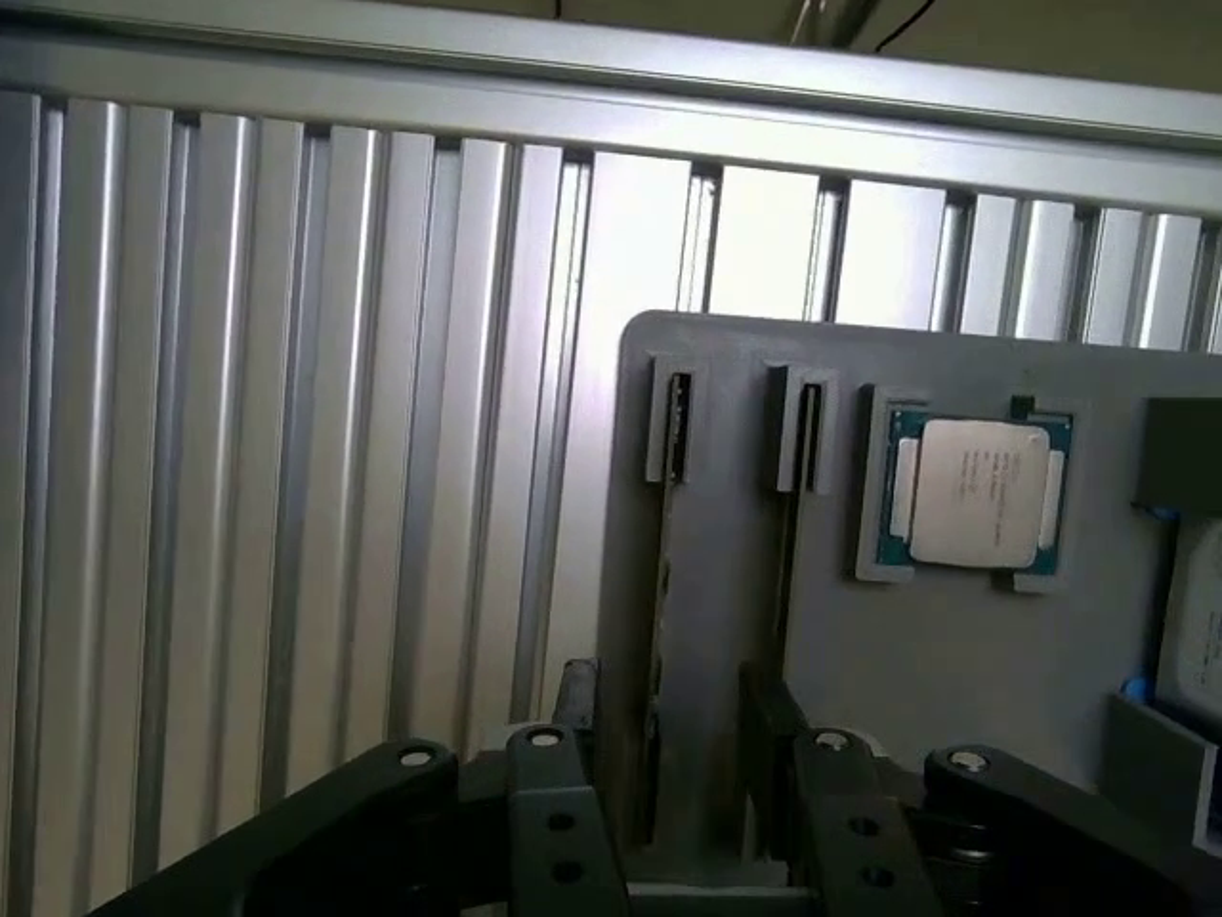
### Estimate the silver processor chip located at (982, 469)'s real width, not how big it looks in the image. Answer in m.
Close to 0.038 m.

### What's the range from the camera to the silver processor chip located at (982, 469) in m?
It's roughly 0.216 m from the lens.

